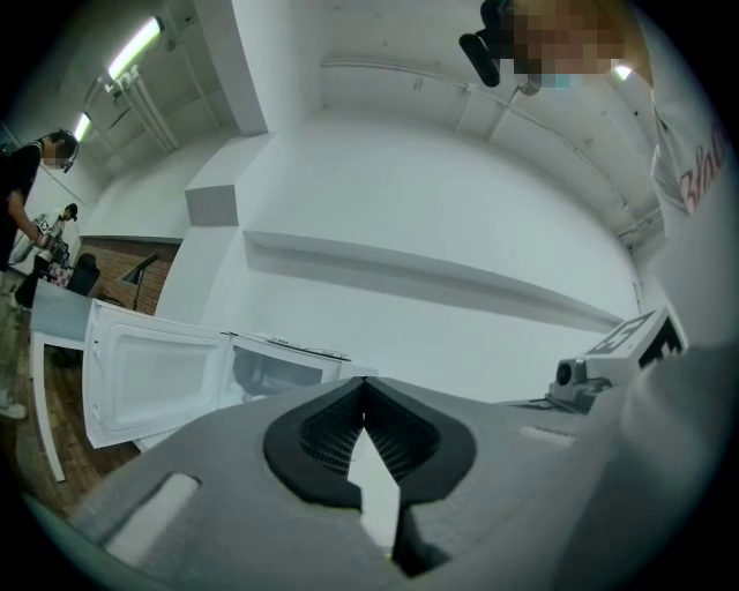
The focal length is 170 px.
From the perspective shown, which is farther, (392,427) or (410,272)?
(410,272)

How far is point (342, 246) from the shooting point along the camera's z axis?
31.14 inches

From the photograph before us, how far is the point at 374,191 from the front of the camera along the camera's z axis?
857 millimetres

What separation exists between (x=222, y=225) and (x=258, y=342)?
0.727m

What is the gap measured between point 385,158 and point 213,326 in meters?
1.349

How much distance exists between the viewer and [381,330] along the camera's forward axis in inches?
31.71

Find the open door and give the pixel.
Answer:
(150,387)

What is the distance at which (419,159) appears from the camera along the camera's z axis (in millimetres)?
987

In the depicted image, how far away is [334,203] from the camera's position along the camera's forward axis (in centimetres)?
81.6

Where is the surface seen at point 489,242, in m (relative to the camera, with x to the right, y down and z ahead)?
(0.646, -0.272, 0.806)

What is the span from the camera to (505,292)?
900mm

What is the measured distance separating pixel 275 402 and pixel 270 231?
2.896 ft

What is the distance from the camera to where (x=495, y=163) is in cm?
110.6

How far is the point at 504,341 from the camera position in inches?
32.06

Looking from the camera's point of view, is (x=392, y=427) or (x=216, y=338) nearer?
(x=392, y=427)

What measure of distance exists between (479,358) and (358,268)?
2.591 feet

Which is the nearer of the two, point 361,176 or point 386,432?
point 386,432

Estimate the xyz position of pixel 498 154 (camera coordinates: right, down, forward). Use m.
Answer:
(1.257, -1.354, 1.179)
